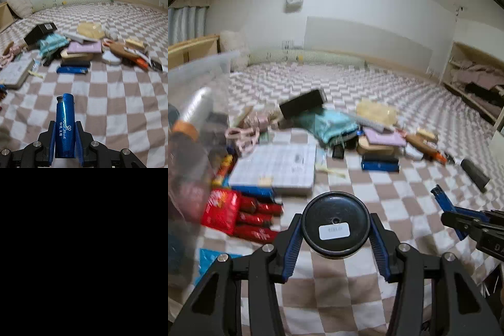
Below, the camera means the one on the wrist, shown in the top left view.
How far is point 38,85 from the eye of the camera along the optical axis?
24.5cm

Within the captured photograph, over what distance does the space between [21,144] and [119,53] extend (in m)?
0.303

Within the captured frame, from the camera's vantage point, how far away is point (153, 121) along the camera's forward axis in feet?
0.520

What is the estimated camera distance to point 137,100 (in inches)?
7.62

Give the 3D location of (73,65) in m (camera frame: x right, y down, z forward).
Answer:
(-0.025, -0.049, 0.268)

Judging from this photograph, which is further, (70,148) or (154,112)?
(154,112)

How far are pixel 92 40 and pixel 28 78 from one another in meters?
0.216

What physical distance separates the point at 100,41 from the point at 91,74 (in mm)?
126

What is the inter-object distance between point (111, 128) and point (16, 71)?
0.292 meters

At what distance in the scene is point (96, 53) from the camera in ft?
0.984

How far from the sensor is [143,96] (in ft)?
0.649

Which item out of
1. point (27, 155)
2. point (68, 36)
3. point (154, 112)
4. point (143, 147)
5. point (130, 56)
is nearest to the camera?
point (27, 155)

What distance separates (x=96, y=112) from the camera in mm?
186

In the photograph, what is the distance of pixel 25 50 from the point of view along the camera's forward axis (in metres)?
0.377

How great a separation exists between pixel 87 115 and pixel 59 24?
1.812 ft

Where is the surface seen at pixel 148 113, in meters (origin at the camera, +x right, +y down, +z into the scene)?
(0.130, 0.051, 0.171)

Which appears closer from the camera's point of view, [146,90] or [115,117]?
[115,117]

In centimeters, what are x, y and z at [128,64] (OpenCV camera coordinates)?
(12.3, -5.5, 26.5)

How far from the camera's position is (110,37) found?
354 mm

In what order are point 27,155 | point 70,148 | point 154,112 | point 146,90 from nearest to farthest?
point 27,155
point 70,148
point 154,112
point 146,90

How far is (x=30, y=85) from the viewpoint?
0.247m

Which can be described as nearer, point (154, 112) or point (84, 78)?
point (154, 112)

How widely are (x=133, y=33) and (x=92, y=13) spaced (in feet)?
1.248
